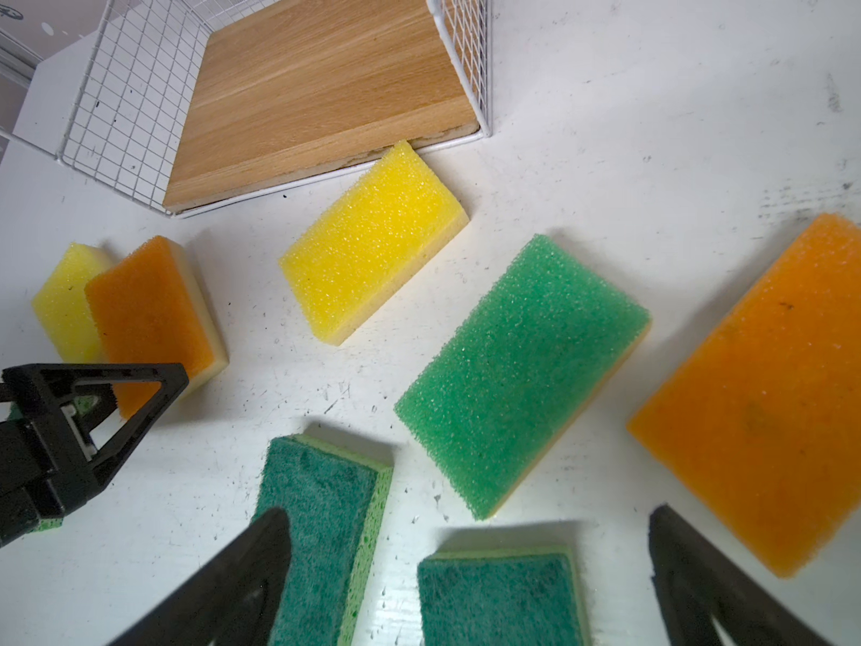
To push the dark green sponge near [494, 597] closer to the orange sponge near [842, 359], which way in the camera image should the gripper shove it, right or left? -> right
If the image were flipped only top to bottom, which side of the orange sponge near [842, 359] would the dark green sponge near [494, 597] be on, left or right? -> left
